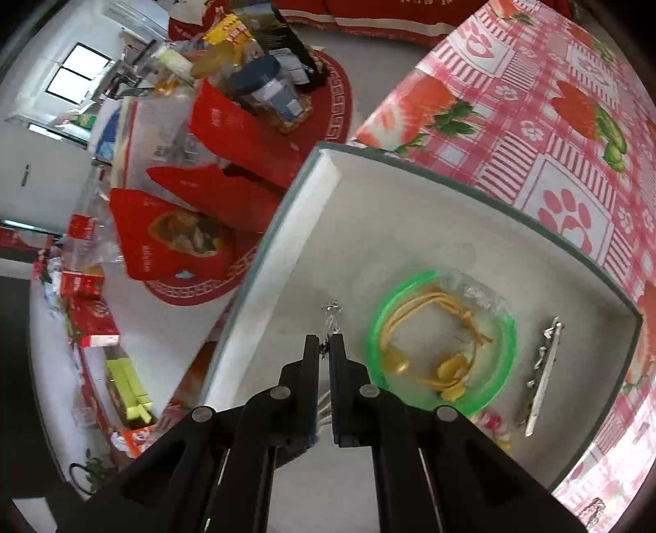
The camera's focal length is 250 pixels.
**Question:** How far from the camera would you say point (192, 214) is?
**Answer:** 38.5 cm

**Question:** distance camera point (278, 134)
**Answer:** 36.5 cm

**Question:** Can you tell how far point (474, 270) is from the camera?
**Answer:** 11.3 cm

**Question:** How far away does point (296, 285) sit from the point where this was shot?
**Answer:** 15.3 cm

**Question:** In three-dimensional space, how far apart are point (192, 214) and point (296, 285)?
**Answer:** 33.2 cm

